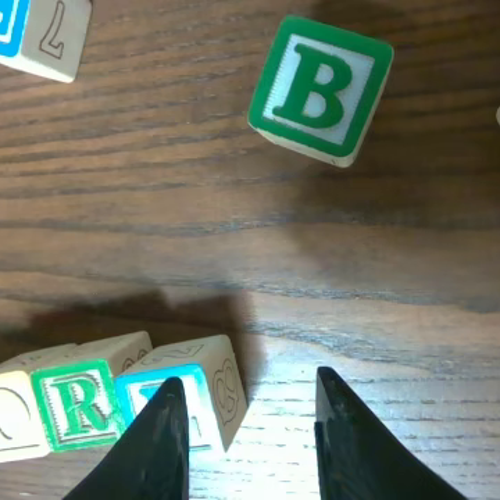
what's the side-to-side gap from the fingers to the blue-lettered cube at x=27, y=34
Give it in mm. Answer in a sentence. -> That's 65 mm to the left.
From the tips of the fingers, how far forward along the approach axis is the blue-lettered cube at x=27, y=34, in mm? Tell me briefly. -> 79 mm in the pointing direction.
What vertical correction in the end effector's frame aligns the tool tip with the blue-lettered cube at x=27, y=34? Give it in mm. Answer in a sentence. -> The gripper should go 74 mm up.
